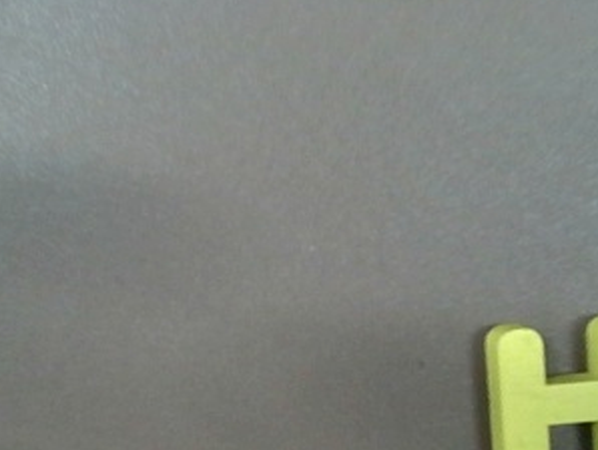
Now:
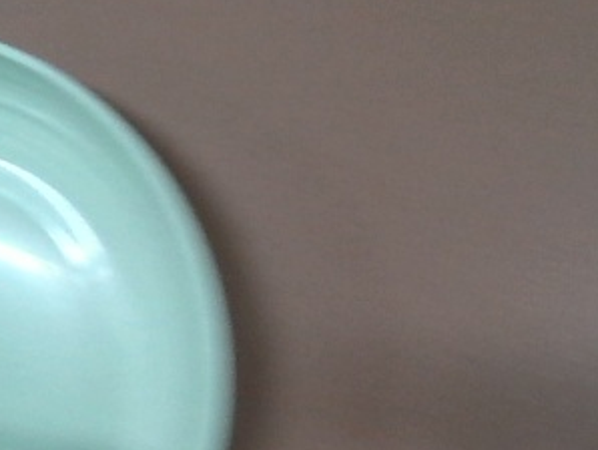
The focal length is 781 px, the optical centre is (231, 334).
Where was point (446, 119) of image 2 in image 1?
out of view
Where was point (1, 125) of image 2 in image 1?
out of view
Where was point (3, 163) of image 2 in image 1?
out of view
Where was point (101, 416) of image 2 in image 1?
out of view
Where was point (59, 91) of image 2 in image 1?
out of view
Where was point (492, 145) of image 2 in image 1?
out of view
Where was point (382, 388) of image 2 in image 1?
out of view
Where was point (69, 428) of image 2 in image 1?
out of view
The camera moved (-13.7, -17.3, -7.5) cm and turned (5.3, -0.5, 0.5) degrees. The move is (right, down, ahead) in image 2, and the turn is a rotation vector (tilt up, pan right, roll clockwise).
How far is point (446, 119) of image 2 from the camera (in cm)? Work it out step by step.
Same point in image 1: out of view, so can't triangulate
Estimated depth: about 23.0 cm
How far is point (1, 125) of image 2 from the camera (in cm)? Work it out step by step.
Same point in image 1: out of view, so can't triangulate
Estimated depth: about 23.4 cm
